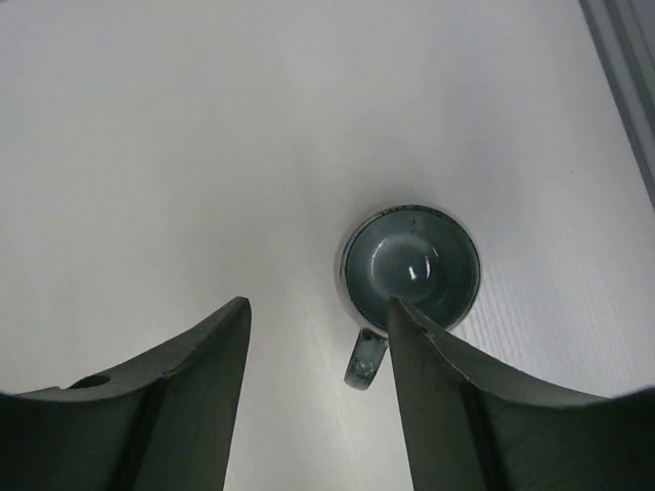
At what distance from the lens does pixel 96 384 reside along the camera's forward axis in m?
0.071

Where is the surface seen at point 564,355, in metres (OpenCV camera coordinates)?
(0.177, 0.080, 0.296)

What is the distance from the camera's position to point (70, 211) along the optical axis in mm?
352

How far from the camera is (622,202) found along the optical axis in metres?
0.293

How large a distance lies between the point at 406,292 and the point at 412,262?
0.023 m

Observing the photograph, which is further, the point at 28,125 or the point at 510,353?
the point at 28,125

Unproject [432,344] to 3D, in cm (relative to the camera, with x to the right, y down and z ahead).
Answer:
(2.6, 2.3, 9.7)

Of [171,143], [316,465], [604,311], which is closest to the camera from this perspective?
[604,311]

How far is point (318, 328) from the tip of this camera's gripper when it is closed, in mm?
177

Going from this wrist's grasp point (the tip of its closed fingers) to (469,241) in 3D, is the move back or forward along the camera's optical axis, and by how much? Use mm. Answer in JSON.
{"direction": "forward", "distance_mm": 74}

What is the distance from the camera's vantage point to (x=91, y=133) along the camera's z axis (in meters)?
0.351

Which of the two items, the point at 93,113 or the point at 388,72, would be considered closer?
the point at 388,72

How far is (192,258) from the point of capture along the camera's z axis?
1.102 feet

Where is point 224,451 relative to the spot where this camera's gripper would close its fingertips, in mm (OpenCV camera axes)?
(-25, 37, -37)

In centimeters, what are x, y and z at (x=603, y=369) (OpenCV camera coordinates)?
(20.4, 8.9, 29.2)

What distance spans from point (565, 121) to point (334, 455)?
31.4 centimetres

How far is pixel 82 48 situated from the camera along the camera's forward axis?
0.353m

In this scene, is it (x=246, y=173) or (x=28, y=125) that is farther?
(x=28, y=125)

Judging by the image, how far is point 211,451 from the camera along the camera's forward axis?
0.324 ft

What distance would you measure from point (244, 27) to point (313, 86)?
0.264 feet

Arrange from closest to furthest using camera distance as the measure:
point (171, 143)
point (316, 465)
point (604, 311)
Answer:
point (604, 311)
point (316, 465)
point (171, 143)

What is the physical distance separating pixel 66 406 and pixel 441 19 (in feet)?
1.160

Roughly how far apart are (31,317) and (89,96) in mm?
205

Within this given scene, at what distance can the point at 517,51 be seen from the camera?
304 millimetres

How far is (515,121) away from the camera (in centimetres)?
30.4

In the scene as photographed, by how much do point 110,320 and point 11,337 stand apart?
0.099m

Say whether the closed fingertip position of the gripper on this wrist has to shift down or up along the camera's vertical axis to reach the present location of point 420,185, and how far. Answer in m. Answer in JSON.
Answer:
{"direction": "up", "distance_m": 0.069}
